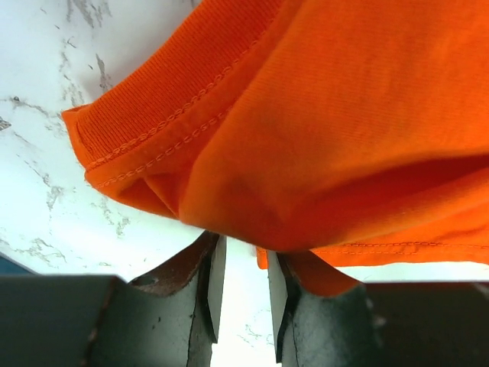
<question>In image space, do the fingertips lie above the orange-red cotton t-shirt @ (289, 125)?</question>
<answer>No.</answer>
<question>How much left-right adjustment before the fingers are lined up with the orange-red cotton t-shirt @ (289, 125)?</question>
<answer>Right by 1.0 centimetres.</answer>
